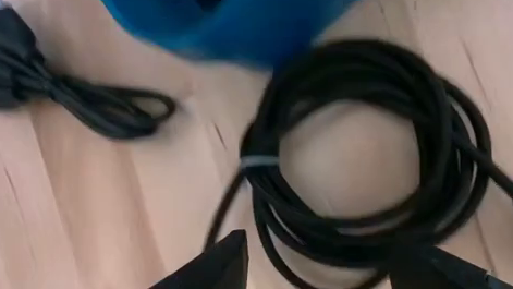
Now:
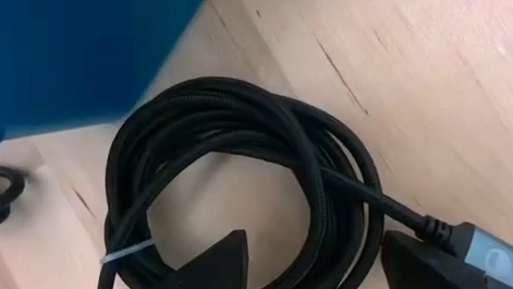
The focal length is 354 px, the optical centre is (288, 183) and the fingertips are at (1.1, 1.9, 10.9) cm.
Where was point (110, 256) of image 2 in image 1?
[248, 162]
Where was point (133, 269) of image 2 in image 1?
[260, 179]
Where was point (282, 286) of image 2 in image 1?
[385, 221]
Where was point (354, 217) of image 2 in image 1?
[463, 174]
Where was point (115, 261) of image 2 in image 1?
[249, 168]
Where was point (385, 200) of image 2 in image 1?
[493, 167]
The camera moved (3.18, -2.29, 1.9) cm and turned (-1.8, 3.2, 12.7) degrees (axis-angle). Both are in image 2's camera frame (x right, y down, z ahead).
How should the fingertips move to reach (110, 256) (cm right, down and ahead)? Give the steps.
Same point in image 1: (248, 162)
Lens distortion: small
With the camera's turn undone = (248, 162) rotated by (1.8, -3.2, -12.7) degrees = (223, 162)
Parallax in x = 223 - 110 = 113 px
Pixels from centre = 223 - 288 = -65 px
Depth = (focal length × move right - pixels from centre × move ahead) / parallax = (354 × 3.18 - (-65) × 1.9) / 113 = (1125.72 - (-123.5)) / 113 = 1249.22 / 113 = 11.1 cm
Right of the camera = (x - centre x) × depth / focal length = (110 - 288) × 11.1 / 354 = -5.6 cm
Down from the camera = (y - centre y) × depth / focal length = (256 - 183) × 11.1 / 354 = 2.3 cm
From the fingertips = (right, down, depth) - fingertips = (-5.6, 2.3, 11.1) - (1.1, 1.9, 10.9) = (-6.7, 0.4, 0.2) cm
If I closed now, would that point be between the fingertips? no
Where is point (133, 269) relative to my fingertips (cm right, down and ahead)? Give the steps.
Same point in image 1: (260, 179)
Lens distortion: small
With the camera's turn undone = (260, 179) rotated by (1.8, -3.2, -12.7) degrees = (239, 176)
Parallax in x = 239 - 133 = 106 px
Pixels from centre = 239 - 288 = -49 px
Depth = (focal length × move right - pixels from centre × move ahead) / parallax = (354 × 3.18 - (-49) × 1.9) / 106 = (1125.72 - (-93.1)) / 106 = 1218.82 / 106 = 11.5 cm
Right of the camera = (x - centre x) × depth / focal length = (133 - 288) × 11.5 / 354 = -5.0 cm
Down from the camera = (y - centre y) × depth / focal length = (269 - 183) × 11.5 / 354 = 2.8 cm
From the fingertips = (right, down, depth) - fingertips = (-5.0, 2.8, 11.5) - (1.1, 1.9, 10.9) = (-6.1, 0.9, 0.6) cm
If I closed now, would that point be between the fingertips? no
